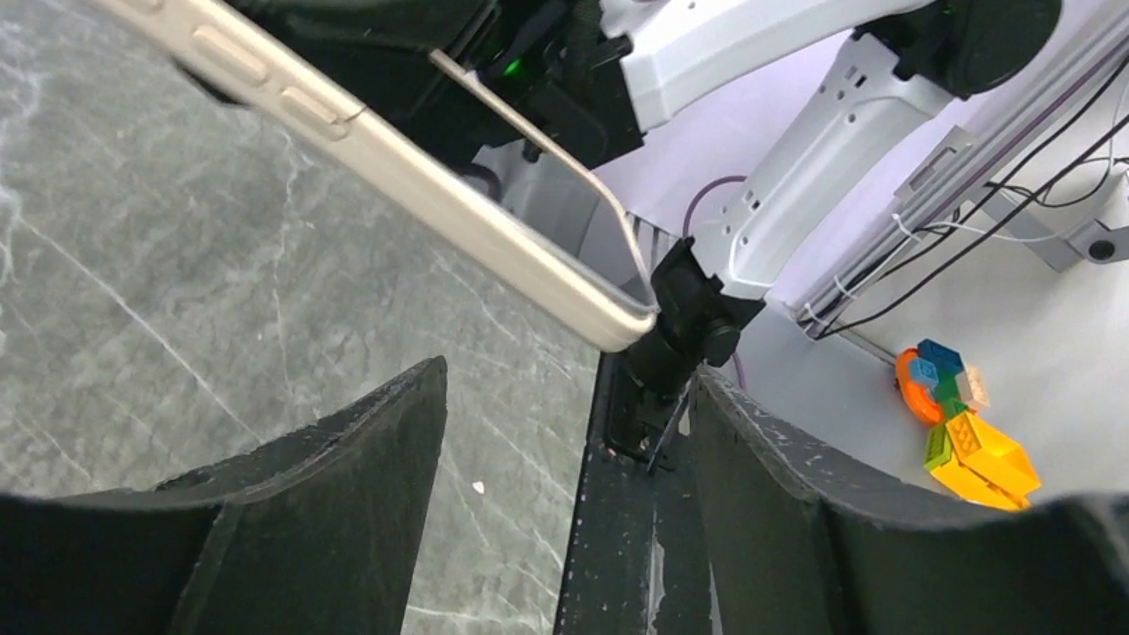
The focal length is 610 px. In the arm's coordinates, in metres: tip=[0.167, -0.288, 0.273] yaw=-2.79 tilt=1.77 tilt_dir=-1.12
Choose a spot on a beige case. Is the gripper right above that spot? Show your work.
Beige case: pixel (179, 16)
Where the gripper would land: (566, 373)
Offset right in the image ≈ -0.089 m
Offset up in the image ≈ -0.008 m (as if seen from straight overhead; perspective puts the point's pixel above the landing spot)
Image right, in the arm's axes = (cos(yaw), sin(yaw)) = (cos(-2.79), sin(-2.79)) = (-0.939, -0.344)
Image up, in the arm's axes = (-sin(yaw), cos(yaw)) = (0.344, -0.939)
Move = offset right × image right + offset up × image up = -0.089 × (-0.939, -0.344) + (-0.008) × (0.344, -0.939) = (0.081, 0.038) m
Goal = tip + move = (0.167, -0.288) + (0.081, 0.038) = (0.248, -0.250) m
Distance to move = √(0.081² + 0.038²) = 0.089 m
Lined up (within 0.02 m)? 0.089 ≥ 0.02, so no
